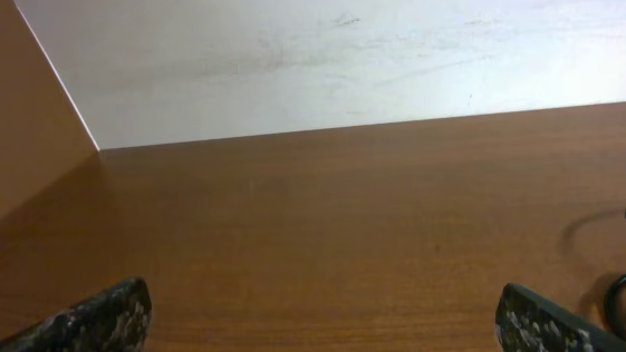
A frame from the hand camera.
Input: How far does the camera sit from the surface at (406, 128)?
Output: 58.1 cm or so.
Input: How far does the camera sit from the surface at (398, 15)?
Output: 52.6 cm or so.
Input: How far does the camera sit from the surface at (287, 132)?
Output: 65.4 cm or so.
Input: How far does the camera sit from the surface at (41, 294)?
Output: 38.6 cm or so.
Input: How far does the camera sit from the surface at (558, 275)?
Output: 29.0 cm or so.
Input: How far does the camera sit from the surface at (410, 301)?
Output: 29.6 cm or so.
